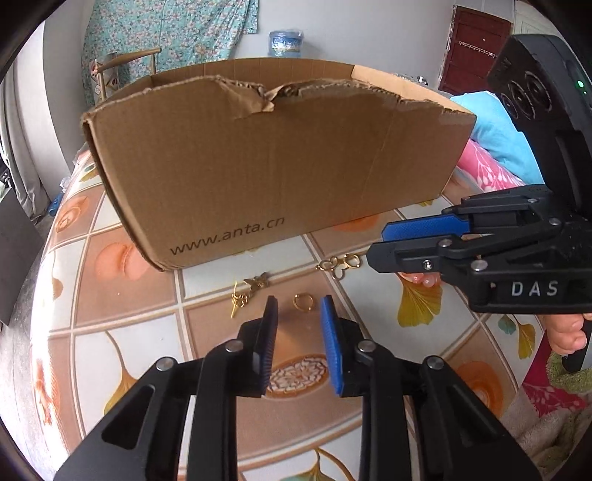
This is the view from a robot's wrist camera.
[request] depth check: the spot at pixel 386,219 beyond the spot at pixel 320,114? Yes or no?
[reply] Yes
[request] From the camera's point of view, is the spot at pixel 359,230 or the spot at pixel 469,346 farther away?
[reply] The spot at pixel 359,230
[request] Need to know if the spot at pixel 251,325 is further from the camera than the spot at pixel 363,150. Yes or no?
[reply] No
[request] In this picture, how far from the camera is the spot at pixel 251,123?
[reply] 87 mm
